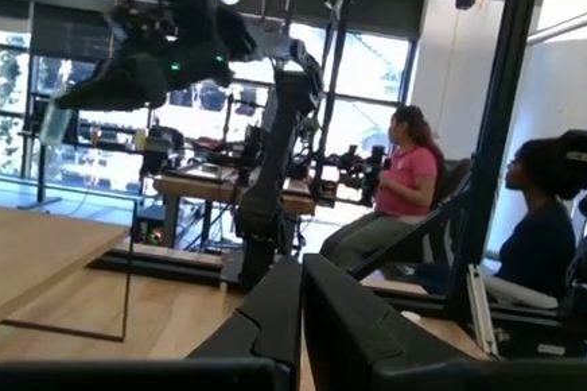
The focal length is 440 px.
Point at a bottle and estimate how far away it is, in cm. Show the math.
Pixel: (55, 123)
Opposite edges: (46, 145), (60, 109)
Apparent span = √((60 − 46)² + (145 − 109)²) = 39 px
True span ≈ 4.2 cm
Distance = focal length × true span ÷ apparent span = 440 × 4.2 ÷ 39 = 47.4 cm
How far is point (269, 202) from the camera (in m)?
0.753
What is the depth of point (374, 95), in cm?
411.9
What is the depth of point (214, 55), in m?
0.527
